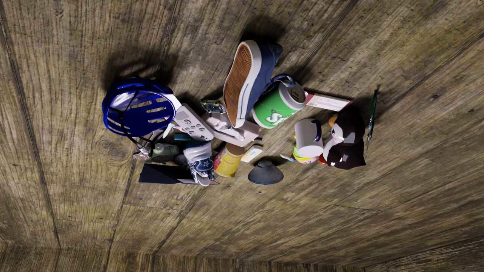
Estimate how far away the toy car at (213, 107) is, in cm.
96.5
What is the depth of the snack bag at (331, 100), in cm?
98.5
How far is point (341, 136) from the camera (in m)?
0.98
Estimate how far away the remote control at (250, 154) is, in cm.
125.4
